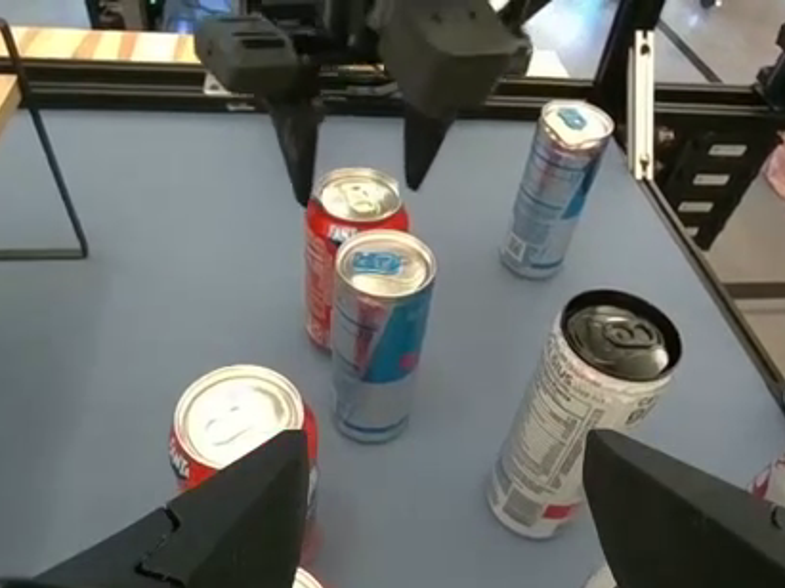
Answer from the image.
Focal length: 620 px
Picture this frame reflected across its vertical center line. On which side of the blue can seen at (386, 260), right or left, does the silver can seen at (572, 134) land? left
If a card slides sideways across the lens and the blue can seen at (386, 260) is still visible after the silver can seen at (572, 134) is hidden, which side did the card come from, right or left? right
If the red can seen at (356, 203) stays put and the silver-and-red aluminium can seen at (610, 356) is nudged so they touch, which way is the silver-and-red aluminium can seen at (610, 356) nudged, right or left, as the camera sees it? left
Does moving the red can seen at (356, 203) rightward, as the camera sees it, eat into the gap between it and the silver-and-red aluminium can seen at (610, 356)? yes
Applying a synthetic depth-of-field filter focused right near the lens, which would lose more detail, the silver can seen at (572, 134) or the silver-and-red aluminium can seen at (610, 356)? the silver can
